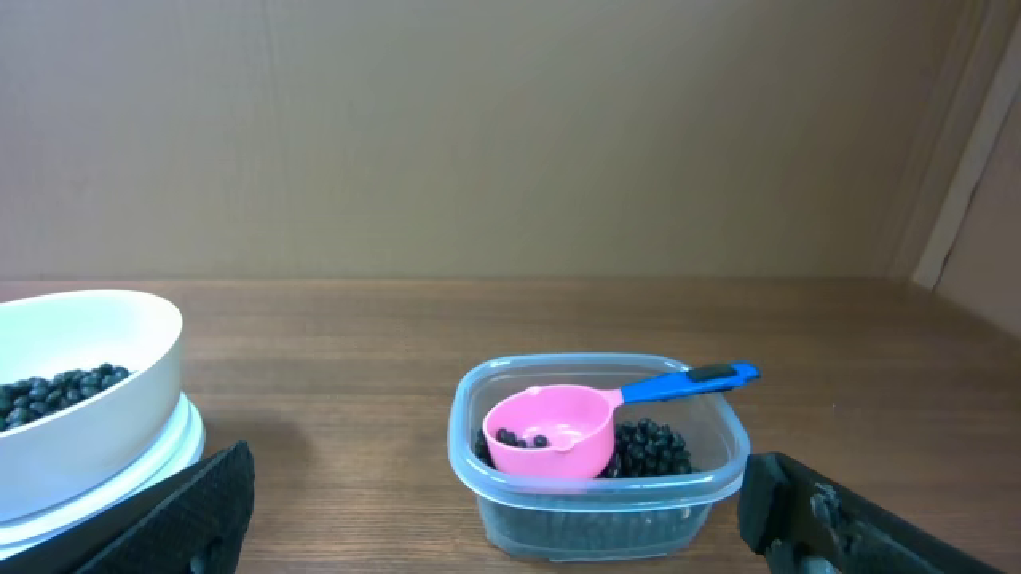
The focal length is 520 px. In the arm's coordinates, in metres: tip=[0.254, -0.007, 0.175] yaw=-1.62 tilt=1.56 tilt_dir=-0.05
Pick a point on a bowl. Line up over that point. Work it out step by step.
Bowl: pixel (80, 329)
Going straight down, the gripper lands: below the picture
Gap right in the picture ~ -0.294 m
Gap up in the picture ~ 0.237 m
Picture right, in the arm's axes = (cos(yaw), sin(yaw)) = (cos(-1.62), sin(-1.62)) = (-0.049, -0.999)
Picture up, in the arm's axes = (-sin(yaw), cos(yaw)) = (0.999, -0.049)
Move = gap right * picture right + gap up * picture up = -0.294 * (-0.049, -0.999) + 0.237 * (0.999, -0.049) = (0.251, 0.282) m
New position = tip + move = (0.254, -0.007) + (0.251, 0.282) = (0.505, 0.275) m
Distance to move = sqrt(0.251**2 + 0.282**2) = 0.378 m
Lined up before the move (within 0.02 m)? 0.378 >= 0.02, so no
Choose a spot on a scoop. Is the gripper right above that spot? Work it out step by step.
Scoop: pixel (559, 412)
Going straight down, the gripper lands: below the picture
Gap right in the picture ~ 0.033 m
Gap up in the picture ~ 0.179 m
Picture right, in the arm's axes = (cos(yaw), sin(yaw)) = (cos(-1.62), sin(-1.62)) = (-0.049, -0.999)
Picture up, in the arm's axes = (-sin(yaw), cos(yaw)) = (0.999, -0.049)
Move = gap right * picture right + gap up * picture up = 0.033 * (-0.049, -0.999) + 0.179 * (0.999, -0.049) = (0.177, -0.042) m
New position = tip + move = (0.254, -0.007) + (0.177, -0.042) = (0.431, -0.049) m
Distance to move = sqrt(0.177**2 + (-0.042)**2) = 0.182 m
Lined up (within 0.02 m)? 0.182 >= 0.02, so no
